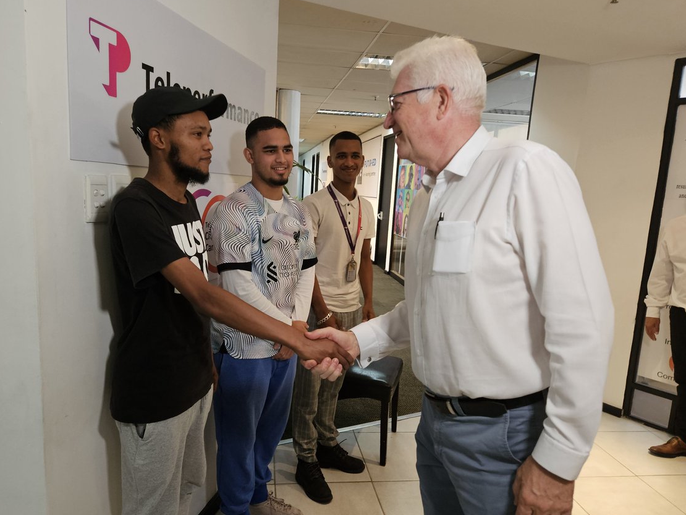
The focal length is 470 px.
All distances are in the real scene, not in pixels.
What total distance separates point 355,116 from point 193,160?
787cm

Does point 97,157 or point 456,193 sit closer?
point 456,193

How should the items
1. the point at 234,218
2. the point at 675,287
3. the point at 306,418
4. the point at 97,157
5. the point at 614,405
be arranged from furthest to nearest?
the point at 614,405 → the point at 675,287 → the point at 306,418 → the point at 234,218 → the point at 97,157

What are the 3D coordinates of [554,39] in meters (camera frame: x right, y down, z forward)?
(1.51, -1.55, 3.35)

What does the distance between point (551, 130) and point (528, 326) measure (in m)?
3.75

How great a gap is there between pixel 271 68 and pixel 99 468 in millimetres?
2141

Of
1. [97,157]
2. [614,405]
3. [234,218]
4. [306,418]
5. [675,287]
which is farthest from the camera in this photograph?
[614,405]

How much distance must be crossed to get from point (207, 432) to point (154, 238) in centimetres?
132

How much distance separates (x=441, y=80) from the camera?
1158 millimetres

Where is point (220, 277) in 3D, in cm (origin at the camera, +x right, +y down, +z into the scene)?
(-49, 8, 186)

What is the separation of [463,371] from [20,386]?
3.77 feet

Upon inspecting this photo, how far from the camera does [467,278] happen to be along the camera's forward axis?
3.53 ft

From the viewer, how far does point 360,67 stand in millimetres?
5344

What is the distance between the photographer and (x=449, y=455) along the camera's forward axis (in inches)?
46.5

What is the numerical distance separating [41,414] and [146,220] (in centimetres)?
59

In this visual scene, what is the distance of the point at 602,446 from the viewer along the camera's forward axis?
3.33 metres

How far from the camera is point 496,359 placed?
108 cm

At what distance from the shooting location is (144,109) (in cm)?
142

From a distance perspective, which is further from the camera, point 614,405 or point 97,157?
point 614,405

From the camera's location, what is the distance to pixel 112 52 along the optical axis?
1426 mm

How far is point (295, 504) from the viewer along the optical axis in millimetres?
2441

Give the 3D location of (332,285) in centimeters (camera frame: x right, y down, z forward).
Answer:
(-6, 16, 275)

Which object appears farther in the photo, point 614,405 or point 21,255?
point 614,405
